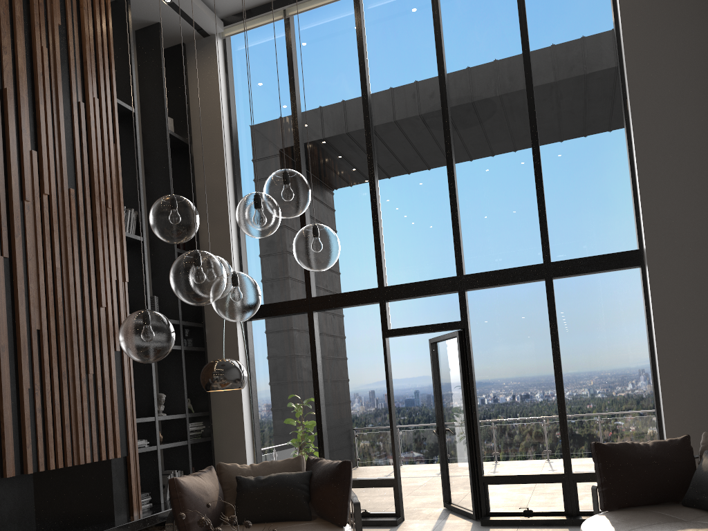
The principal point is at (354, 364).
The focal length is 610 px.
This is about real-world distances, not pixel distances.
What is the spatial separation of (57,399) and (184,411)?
6.22 feet

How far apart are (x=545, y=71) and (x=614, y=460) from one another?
3.98 meters

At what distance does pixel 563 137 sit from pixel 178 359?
461cm

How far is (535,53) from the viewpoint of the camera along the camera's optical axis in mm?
6095

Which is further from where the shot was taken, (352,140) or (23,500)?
(352,140)

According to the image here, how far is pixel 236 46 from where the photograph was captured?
24.0 ft

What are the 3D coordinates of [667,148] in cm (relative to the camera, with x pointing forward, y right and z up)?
(542, 281, 192)

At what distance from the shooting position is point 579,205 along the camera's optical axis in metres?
5.92

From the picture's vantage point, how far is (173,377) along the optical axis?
6657 millimetres

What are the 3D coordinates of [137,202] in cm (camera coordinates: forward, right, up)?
(624, -223, 166)

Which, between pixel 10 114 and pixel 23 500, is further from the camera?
pixel 23 500

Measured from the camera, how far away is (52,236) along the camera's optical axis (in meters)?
4.92

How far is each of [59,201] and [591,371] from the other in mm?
5019

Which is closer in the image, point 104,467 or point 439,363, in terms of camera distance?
point 104,467

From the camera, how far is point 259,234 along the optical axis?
2473 mm

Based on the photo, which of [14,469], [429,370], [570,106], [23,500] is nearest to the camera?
[14,469]

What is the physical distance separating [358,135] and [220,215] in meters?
1.83

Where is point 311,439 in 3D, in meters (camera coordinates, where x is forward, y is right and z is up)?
(6.88, -0.48, -0.86)

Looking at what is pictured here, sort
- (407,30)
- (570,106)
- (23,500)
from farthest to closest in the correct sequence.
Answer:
(407,30) > (570,106) > (23,500)

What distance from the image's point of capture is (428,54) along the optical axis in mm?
6484

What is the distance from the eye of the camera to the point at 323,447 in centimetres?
672

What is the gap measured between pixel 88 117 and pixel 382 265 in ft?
10.2

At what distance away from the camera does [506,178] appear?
618 cm
